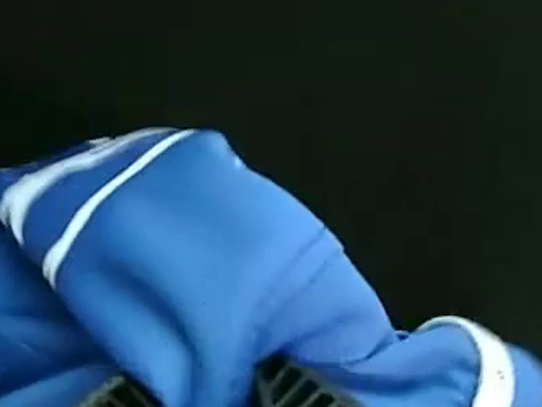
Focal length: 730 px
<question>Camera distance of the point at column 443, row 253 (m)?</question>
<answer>roughly 0.337 m</answer>
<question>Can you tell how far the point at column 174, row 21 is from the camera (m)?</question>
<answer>roughly 0.337 m</answer>
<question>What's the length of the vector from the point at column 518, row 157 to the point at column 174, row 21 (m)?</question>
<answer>roughly 0.173 m</answer>
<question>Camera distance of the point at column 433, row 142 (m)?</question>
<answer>roughly 0.363 m</answer>
